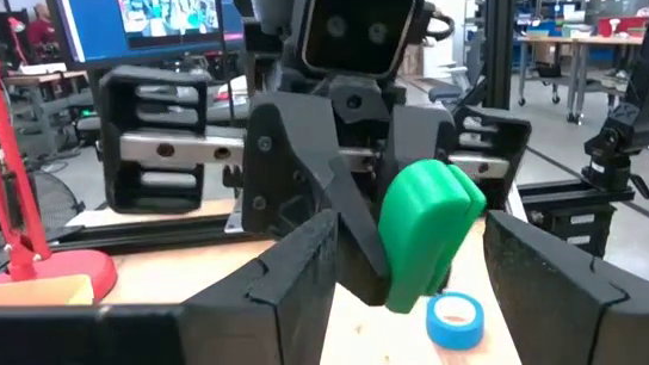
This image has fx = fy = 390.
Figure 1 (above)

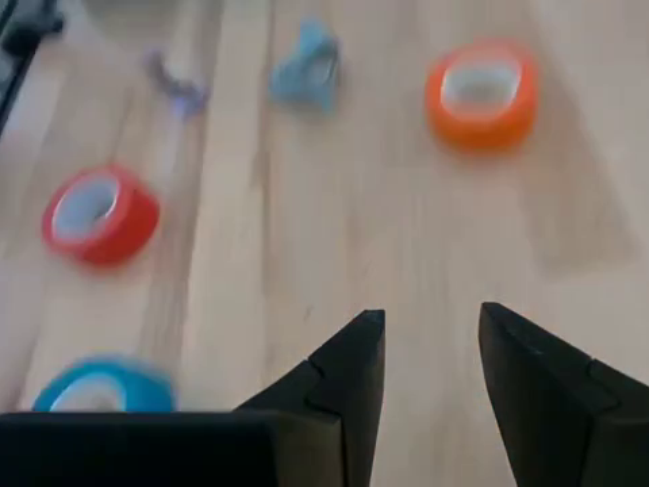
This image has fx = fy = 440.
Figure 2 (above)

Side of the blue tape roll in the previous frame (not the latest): right.
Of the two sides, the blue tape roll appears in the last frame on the left.
